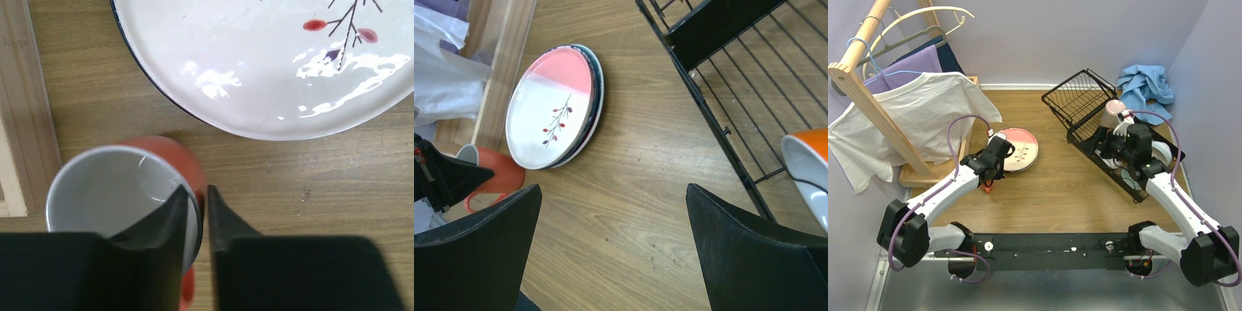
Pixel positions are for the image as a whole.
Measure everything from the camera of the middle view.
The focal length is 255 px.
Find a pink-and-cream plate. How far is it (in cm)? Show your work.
Pixel: (550, 110)
Edges: (521, 165), (579, 49)
Size in pixels = sqrt((579 - 521)^2 + (165 - 49)^2) = 130 px
Real size: about 21.0 cm
Distance = focal length * real size / size in pixels = 255 * 21.0 / 130 = 41.2 cm
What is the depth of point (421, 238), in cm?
7.6
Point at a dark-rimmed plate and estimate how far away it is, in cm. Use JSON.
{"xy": [598, 97], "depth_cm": 37.0}
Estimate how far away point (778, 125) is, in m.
0.263
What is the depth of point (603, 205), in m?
0.377
